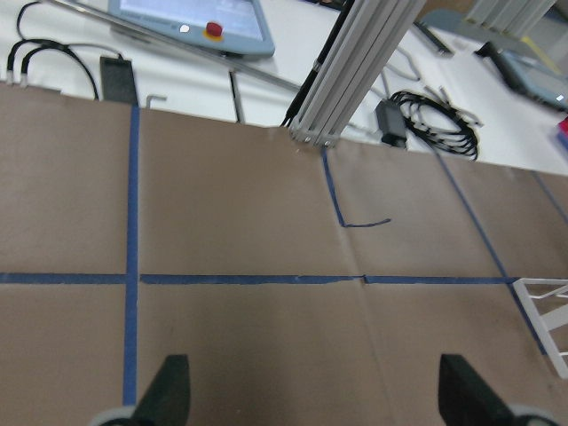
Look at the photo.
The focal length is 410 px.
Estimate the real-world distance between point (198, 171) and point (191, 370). 0.225 m.
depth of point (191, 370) 0.349 m.
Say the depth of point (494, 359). 0.482 m.
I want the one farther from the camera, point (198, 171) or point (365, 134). Point (365, 134).
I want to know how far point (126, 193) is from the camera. 0.427 m.
